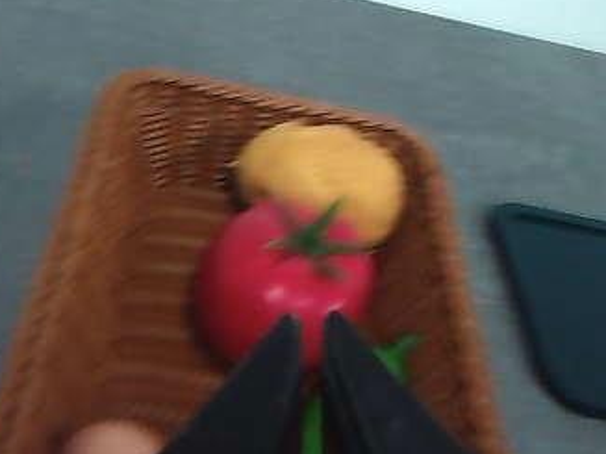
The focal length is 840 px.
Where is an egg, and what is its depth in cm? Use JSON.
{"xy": [106, 451], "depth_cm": 30.0}
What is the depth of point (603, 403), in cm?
45.3
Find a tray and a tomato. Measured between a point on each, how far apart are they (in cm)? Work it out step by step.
Tray: at (106, 347), depth ≈ 37.8 cm
Tomato: at (275, 264), depth ≈ 36.3 cm
Offset across the image ≈ 8.6 cm
Depth offset = 37.8 - 36.3 = 1.5 cm
Total distance = √(offset across the image² + depth offset²) = √(8.6² + 1.5²) = 8.7 cm
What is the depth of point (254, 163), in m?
0.446
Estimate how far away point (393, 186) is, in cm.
45.7
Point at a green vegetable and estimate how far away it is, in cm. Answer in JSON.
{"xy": [406, 343], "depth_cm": 39.8}
